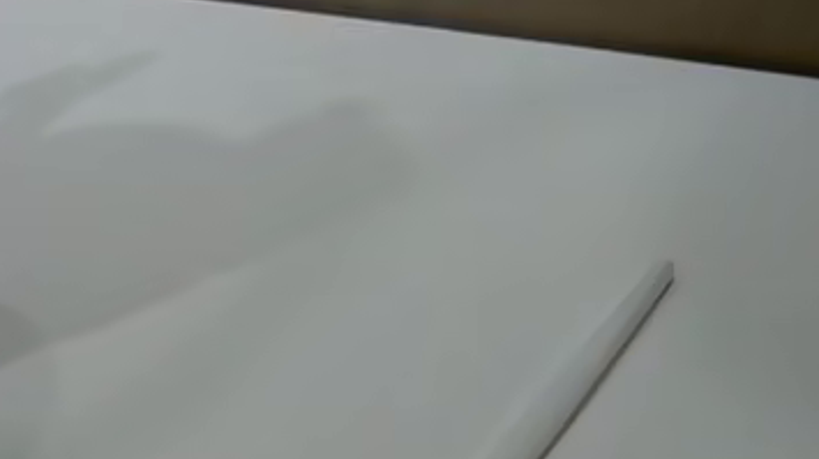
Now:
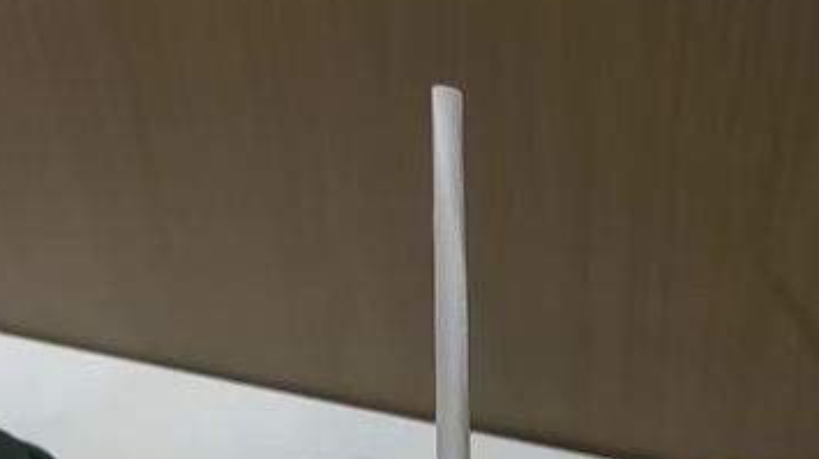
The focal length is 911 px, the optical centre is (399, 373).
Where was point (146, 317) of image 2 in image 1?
out of view
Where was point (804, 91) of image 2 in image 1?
out of view
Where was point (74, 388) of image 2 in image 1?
out of view
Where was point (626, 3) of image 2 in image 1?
out of view
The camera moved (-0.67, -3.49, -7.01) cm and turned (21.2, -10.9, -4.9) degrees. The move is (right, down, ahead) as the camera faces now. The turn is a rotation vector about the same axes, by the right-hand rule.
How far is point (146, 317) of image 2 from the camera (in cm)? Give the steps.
Same point in image 1: out of view, so can't triangulate
Depth: about 54.3 cm
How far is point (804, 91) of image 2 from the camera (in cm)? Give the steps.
Same point in image 1: out of view, so can't triangulate
Depth: about 32.5 cm
